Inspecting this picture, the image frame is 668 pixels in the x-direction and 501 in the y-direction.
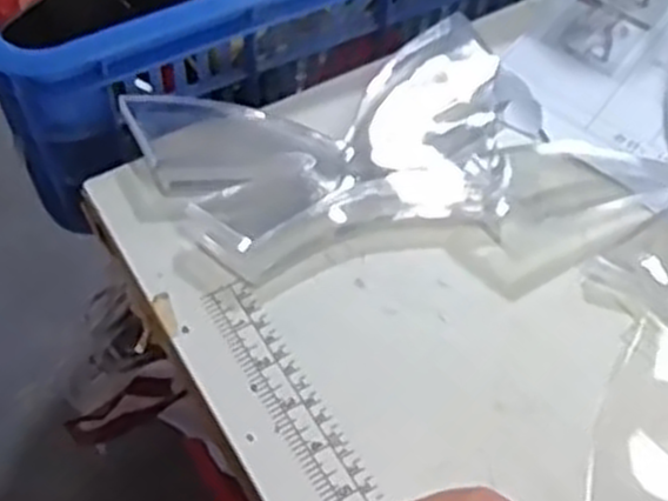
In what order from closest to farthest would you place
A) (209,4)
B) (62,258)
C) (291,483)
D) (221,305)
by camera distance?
1. (291,483)
2. (221,305)
3. (209,4)
4. (62,258)

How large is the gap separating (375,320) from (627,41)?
0.26m

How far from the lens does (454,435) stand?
1.495 feet

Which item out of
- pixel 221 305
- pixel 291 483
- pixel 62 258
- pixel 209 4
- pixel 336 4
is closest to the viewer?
pixel 291 483

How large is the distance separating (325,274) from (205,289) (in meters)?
0.06

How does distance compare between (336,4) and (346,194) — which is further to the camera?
(336,4)

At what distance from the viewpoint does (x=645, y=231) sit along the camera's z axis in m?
0.52

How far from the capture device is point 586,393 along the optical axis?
0.47m

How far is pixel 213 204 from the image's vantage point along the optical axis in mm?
503

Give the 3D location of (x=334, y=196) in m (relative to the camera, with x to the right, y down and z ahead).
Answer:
(0.000, -0.029, 0.513)

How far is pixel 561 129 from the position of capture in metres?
0.56

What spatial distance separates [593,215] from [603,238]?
0.56 inches

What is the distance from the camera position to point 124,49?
0.52 meters

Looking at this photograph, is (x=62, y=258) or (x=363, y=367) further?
(x=62, y=258)

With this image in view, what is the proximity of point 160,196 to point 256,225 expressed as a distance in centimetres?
5.9

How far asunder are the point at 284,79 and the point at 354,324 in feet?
0.69

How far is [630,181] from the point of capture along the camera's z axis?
0.54m

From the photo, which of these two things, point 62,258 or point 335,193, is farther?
point 62,258

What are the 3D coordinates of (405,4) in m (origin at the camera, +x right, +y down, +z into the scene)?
(0.046, -0.161, 0.624)

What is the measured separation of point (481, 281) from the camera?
508mm

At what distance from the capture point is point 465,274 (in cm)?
50.8

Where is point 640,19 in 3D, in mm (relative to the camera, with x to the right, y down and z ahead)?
(197, -149, 622)

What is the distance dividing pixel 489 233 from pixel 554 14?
184 mm
